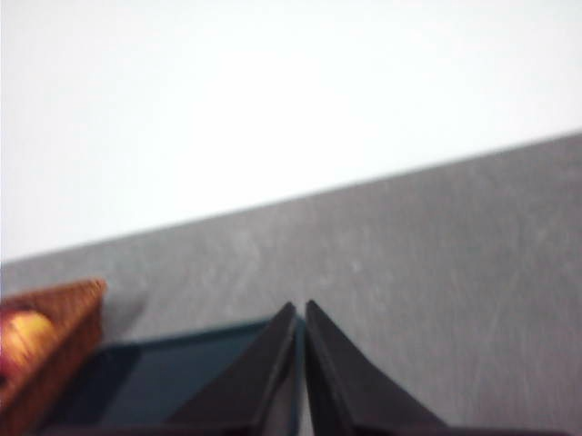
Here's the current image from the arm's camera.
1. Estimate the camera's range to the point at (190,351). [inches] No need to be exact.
~18 in.
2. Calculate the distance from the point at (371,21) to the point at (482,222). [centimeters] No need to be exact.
~35 cm.
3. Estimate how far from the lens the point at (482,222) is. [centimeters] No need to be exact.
~52 cm.
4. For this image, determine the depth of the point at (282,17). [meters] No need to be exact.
~0.64 m.
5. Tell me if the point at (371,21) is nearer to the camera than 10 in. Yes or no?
No.
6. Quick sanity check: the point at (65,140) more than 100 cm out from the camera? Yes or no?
No.
